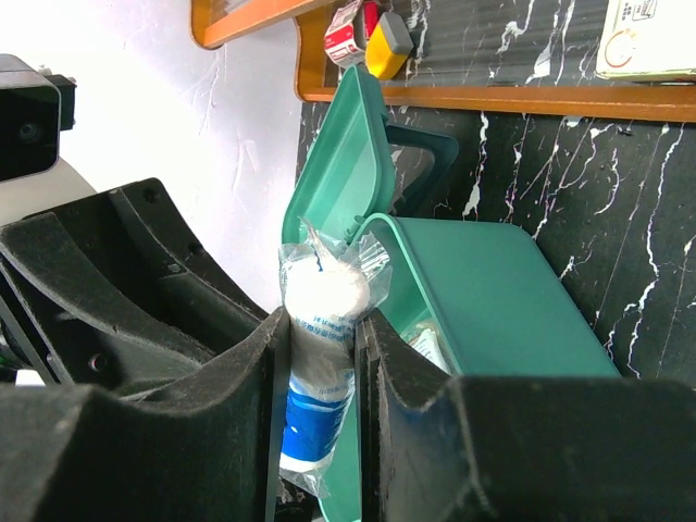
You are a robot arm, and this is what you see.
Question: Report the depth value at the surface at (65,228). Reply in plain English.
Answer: It's roughly 16.3 centimeters from the lens.

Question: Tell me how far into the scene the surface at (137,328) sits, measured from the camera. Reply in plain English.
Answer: Looks like 15.5 centimeters.

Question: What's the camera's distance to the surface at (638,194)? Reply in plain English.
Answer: The depth is 24.3 centimeters.

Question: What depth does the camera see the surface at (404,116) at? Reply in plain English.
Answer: It's roughly 43.1 centimeters from the lens.

